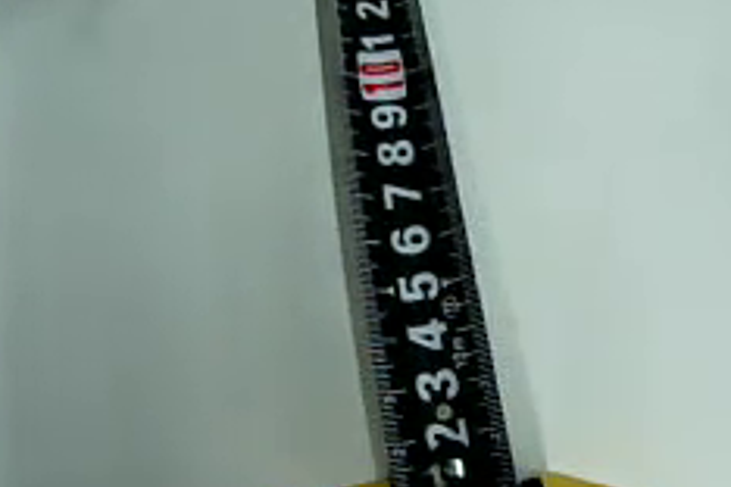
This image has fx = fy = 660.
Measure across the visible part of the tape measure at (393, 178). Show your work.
Physical size ≈ 2.4 cm
Endpoints: (339, 190), (452, 167)
Apparent size = sqrt((452 - 339)^2 + (190 - 167)^2) = 115 px
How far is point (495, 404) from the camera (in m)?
0.11
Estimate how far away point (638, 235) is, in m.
0.15
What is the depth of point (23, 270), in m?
0.15
